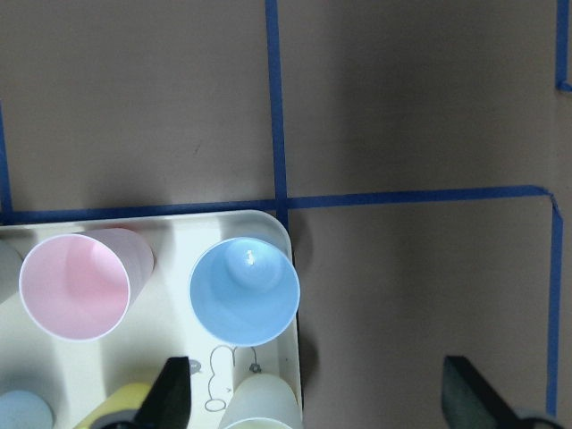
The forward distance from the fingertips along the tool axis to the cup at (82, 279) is 178 millimeters.
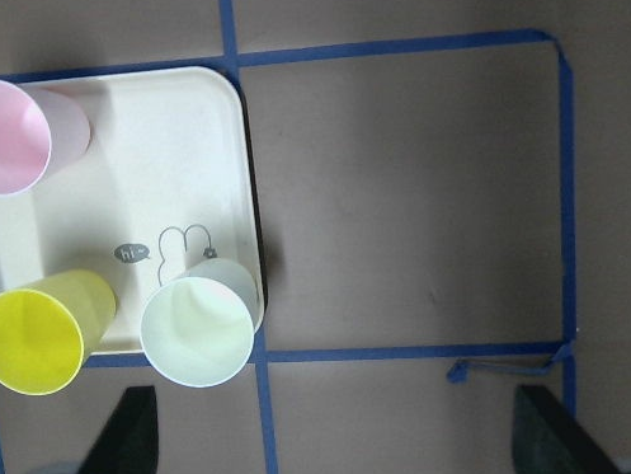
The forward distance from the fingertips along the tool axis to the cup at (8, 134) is 284 millimeters.
